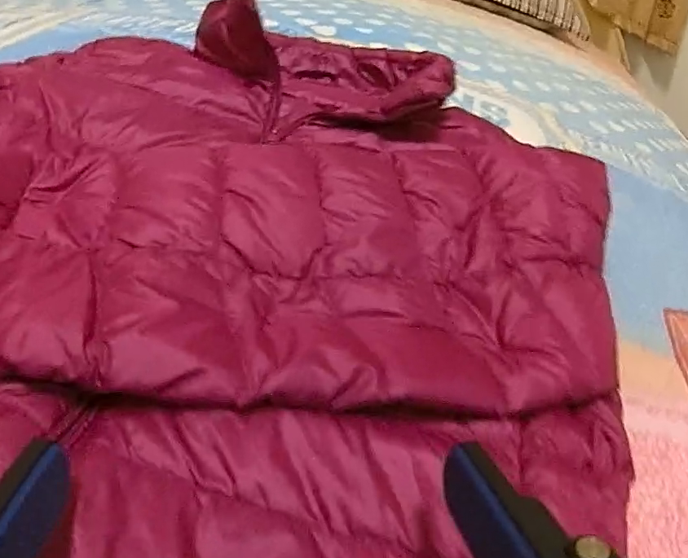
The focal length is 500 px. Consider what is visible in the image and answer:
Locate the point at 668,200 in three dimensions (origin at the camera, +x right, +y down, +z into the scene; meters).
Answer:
(0.342, -0.084, 0.437)

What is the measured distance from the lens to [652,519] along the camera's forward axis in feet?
0.533

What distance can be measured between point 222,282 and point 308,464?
76 mm

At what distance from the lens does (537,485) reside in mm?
147

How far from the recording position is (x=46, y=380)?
130mm

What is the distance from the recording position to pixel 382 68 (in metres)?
0.388

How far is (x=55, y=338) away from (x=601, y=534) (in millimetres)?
187

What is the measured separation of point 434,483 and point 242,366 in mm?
69

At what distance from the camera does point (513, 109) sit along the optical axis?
0.503 metres

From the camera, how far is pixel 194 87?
302mm

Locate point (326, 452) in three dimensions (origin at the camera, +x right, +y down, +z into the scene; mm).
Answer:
(-4, 50, 139)

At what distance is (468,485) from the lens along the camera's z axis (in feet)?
0.329

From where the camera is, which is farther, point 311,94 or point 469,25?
point 469,25

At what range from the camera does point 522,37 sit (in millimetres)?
959

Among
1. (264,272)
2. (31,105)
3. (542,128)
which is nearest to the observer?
(264,272)

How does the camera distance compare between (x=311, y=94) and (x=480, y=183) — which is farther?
(x=311, y=94)

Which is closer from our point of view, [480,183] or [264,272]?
[264,272]

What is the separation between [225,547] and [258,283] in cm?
9.8

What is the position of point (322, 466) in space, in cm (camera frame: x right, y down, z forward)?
(-0.5, 5.3, 13.5)

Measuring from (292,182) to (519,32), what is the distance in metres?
1.038

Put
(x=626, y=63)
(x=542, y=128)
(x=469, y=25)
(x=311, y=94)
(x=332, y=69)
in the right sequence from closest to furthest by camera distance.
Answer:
1. (x=311, y=94)
2. (x=332, y=69)
3. (x=542, y=128)
4. (x=469, y=25)
5. (x=626, y=63)

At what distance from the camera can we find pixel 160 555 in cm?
10.3

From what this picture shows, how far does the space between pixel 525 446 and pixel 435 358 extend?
46 millimetres
